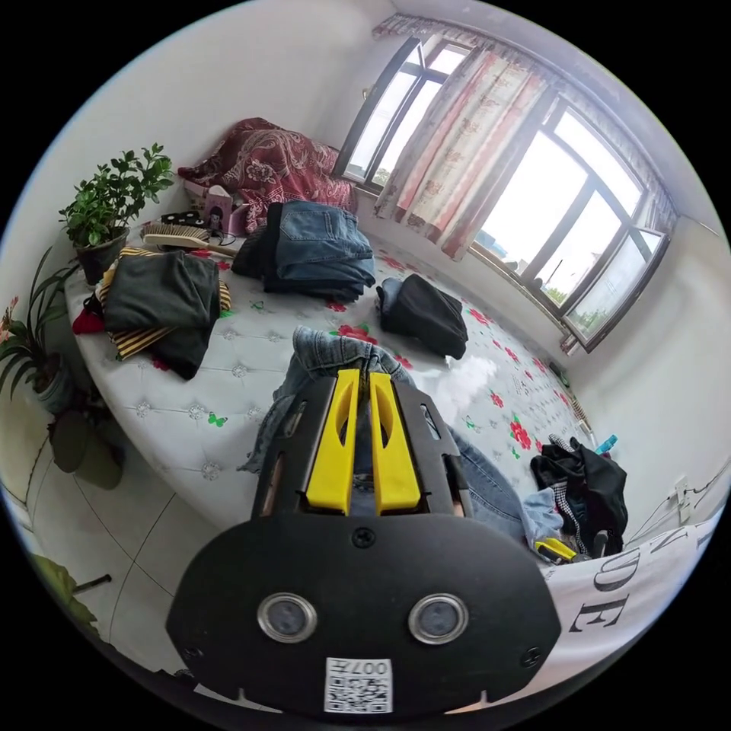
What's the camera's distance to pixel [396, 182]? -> 1490 mm, roughly.
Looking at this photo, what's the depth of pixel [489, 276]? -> Maybe 1760 mm.
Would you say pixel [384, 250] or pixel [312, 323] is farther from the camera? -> Pixel [384, 250], it's more distant.
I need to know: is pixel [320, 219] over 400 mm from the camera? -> Yes
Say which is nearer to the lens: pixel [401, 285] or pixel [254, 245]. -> Pixel [254, 245], I think.
